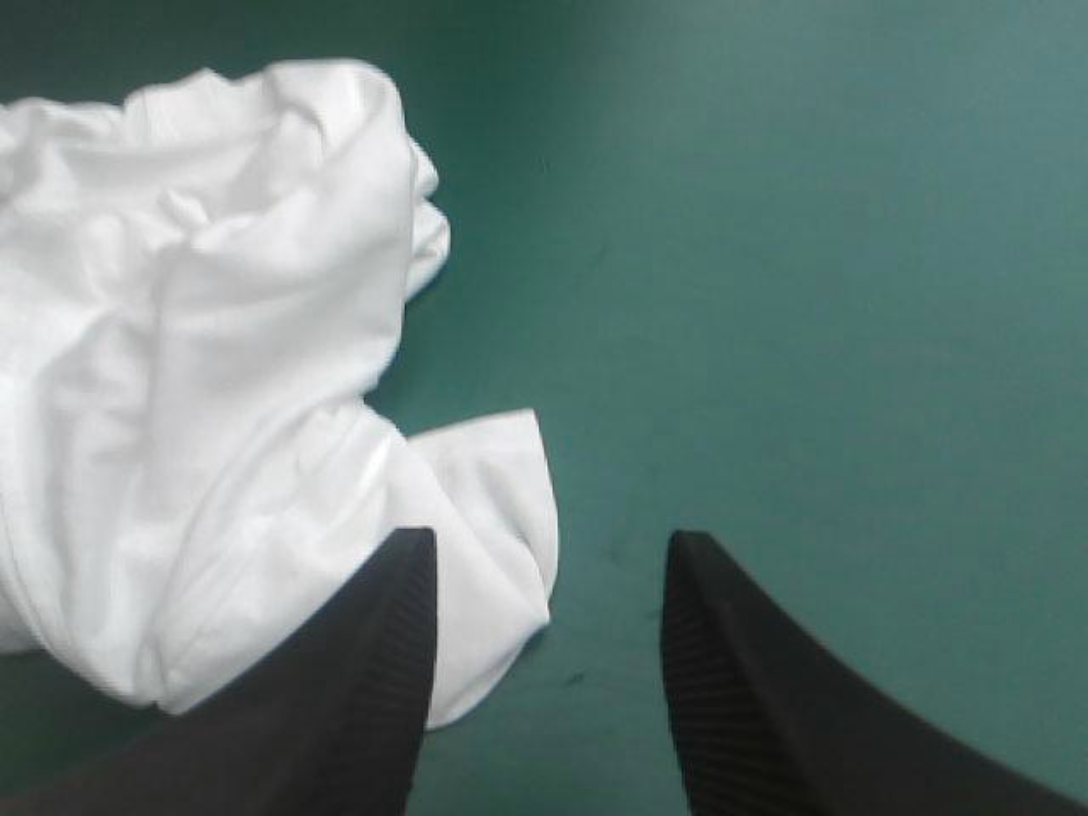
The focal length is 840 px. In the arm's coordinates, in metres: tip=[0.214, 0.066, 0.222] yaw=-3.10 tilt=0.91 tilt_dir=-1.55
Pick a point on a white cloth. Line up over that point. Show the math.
White cloth: at (201, 483)
Where the gripper would land: (524, 734)
Error right in the picture ~ -0.100 m
Error up in the picture ~ 0.066 m
Picture right, in the arm's axes = (cos(yaw), sin(yaw)) = (cos(-3.10), sin(-3.10)) = (-0.999, -0.042)
Picture up, in the arm's axes = (-sin(yaw), cos(yaw)) = (0.042, -0.999)
Move = error right * picture right + error up * picture up = -0.100 * (-0.999, -0.042) + 0.066 * (0.042, -0.999) = (0.103, -0.062) m
New position = tip + move = (0.214, 0.066) + (0.103, -0.062) = (0.317, 0.004) m
Length of the move = sqrt(0.103**2 + (-0.062)**2) = 0.120 m
Lined up before moving (within 0.02 m)? 0.120 >= 0.02, so no
